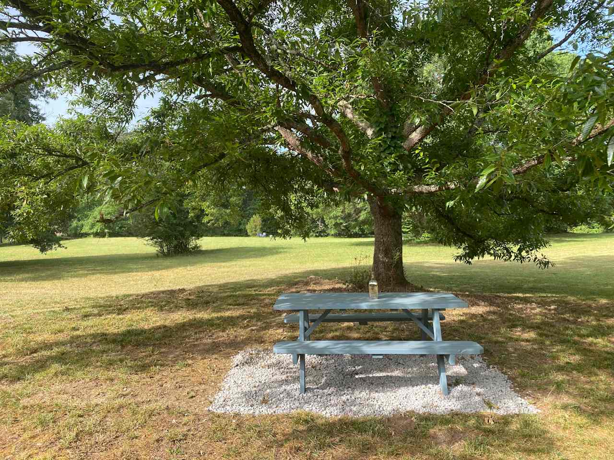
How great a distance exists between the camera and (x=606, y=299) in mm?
8609

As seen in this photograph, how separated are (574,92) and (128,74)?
10.0 feet

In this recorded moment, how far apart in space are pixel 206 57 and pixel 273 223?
23.5ft

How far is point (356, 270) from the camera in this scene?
11.9 metres

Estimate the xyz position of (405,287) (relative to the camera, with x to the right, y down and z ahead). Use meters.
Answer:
(1.92, 1.12, 8.23)

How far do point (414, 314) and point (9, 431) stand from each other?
394 cm

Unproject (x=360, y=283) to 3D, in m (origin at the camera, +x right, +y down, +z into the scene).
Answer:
(1.20, 1.20, 9.41)

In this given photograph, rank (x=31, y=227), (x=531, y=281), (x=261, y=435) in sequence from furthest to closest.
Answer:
(x=531, y=281) > (x=31, y=227) > (x=261, y=435)

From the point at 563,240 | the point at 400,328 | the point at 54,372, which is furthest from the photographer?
the point at 563,240

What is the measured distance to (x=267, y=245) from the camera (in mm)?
32625

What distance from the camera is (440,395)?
3713 millimetres

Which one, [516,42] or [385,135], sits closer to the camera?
[516,42]

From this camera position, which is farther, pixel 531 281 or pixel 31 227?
pixel 531 281

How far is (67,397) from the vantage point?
3873mm

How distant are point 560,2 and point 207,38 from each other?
5680 mm

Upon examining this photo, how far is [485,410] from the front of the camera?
348 centimetres

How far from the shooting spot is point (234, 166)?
8.14 meters

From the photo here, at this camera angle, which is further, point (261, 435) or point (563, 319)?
point (563, 319)

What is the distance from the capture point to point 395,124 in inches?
279

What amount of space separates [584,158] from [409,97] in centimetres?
349

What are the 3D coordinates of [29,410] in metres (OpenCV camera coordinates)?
(-2.38, 1.55, 3.63)

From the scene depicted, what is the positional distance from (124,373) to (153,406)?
1.02 metres

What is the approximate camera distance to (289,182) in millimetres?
9023
